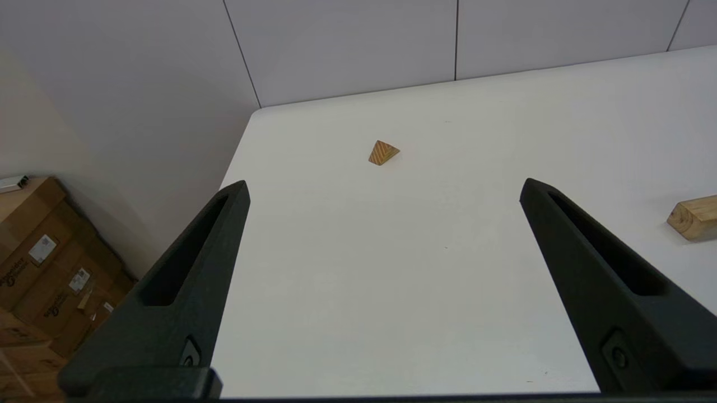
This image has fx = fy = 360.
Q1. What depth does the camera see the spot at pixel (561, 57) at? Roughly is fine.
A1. Depth: 692 mm.

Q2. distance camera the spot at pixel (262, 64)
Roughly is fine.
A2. Approximately 696 mm.

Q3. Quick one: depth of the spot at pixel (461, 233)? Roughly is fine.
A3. Estimated at 423 mm.

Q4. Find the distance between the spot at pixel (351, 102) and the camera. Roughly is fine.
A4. About 705 mm.

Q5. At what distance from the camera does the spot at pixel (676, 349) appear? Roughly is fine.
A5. Around 62 mm.

